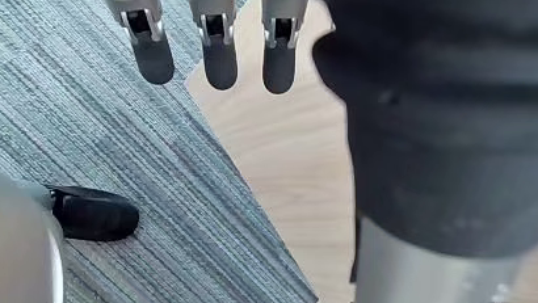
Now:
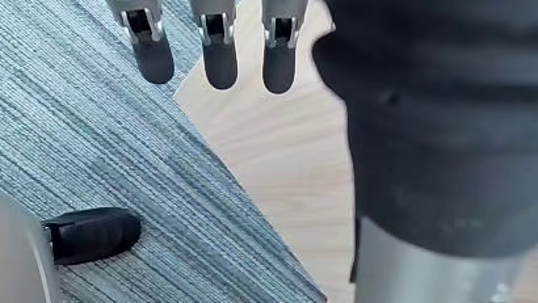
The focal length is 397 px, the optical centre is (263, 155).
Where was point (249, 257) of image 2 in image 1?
[244, 250]
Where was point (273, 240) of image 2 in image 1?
[269, 235]
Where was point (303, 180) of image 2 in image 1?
[305, 171]
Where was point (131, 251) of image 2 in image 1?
[129, 233]
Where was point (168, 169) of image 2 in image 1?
[172, 155]
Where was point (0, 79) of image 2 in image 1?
[18, 50]
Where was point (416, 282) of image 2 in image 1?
on the gripper
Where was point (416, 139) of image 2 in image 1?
on the gripper
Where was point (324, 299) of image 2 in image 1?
[315, 299]
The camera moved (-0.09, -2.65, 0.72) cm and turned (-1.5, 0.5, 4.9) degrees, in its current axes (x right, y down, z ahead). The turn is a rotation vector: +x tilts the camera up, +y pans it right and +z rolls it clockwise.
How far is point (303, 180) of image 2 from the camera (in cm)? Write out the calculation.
Match in image 1: (305, 171)
Lens distortion: small
With the camera's turn undone = (305, 171) rotated by (1.5, -0.5, -4.9) degrees = (302, 157)
Shift in y = 157 - 180 = -23 px
Pixels from centre = 157 - 155 = 2 px
Depth = (focal length * move down - pixels from centre * move ahead) / shift = (397 * (-2.65) - 2 * 0.72) / (-23) = (-1052.05 - 1.44) / (-23) = -1053.49 / (-23) = 45.8 cm
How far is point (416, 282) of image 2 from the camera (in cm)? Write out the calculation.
Match in image 1: it moves with the camera, so can't triangulate
Depth ≈ 5.7 cm
